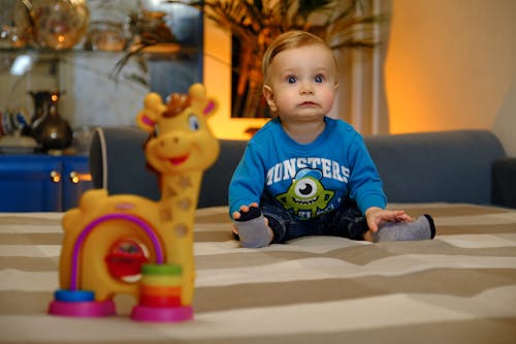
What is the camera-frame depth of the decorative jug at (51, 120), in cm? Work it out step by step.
Edge pixels: (52, 91), (52, 150)
Real size across the line of sight ≈ 25.8 cm
Apparent size = 150 - 91 = 59 px
Focal length ≈ 830 px
Distance from the camera = focal length × real size / apparent size = 830 × 25.8 / 59 = 362.9 cm
